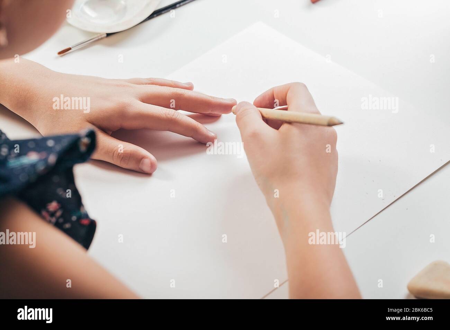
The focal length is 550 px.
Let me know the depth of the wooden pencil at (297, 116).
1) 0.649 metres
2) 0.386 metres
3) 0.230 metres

2

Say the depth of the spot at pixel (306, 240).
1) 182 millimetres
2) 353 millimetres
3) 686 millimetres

2

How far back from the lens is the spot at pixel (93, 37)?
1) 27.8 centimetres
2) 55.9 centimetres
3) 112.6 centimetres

2

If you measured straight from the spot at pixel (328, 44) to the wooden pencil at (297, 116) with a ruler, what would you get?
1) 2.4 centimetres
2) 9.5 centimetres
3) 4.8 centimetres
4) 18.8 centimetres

4

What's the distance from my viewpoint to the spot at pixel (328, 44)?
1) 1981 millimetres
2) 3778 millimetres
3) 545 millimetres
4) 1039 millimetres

3

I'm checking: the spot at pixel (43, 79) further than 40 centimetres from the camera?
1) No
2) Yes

2

